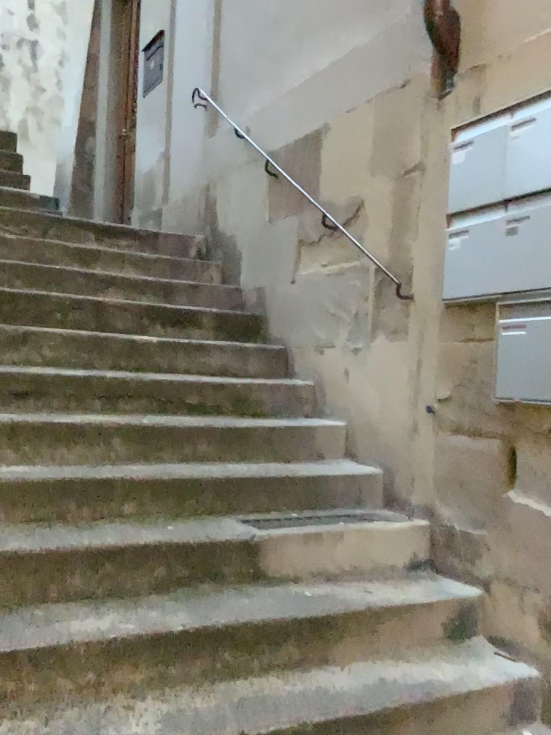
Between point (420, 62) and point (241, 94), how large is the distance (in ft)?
6.00

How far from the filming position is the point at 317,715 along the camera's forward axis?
85.0 inches

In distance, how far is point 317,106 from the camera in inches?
159

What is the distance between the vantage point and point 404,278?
10.9 ft

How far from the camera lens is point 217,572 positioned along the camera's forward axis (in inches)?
104

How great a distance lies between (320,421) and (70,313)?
4.24 feet

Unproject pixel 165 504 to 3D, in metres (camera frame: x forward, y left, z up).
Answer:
(2.82, 0.37, -0.46)

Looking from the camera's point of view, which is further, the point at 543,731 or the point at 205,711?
the point at 543,731

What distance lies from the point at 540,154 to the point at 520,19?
0.49 metres

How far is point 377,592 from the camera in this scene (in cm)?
268

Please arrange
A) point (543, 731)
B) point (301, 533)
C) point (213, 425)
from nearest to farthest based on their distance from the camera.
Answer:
point (543, 731)
point (301, 533)
point (213, 425)

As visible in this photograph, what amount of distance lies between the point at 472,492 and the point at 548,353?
59 cm

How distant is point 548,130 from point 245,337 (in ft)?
6.54

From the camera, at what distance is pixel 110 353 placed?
146 inches

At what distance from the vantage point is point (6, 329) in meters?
3.68

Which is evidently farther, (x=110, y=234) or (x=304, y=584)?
(x=110, y=234)

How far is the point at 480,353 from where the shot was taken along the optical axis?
9.48 ft

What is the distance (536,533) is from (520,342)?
59cm

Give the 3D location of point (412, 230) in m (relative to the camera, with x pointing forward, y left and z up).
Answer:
(3.29, -0.52, 0.52)

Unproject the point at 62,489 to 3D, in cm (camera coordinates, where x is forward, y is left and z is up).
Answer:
(274, 69, -39)

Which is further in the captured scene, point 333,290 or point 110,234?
point 110,234

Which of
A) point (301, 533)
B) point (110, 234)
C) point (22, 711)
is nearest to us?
point (22, 711)

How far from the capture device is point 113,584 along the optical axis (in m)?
2.43
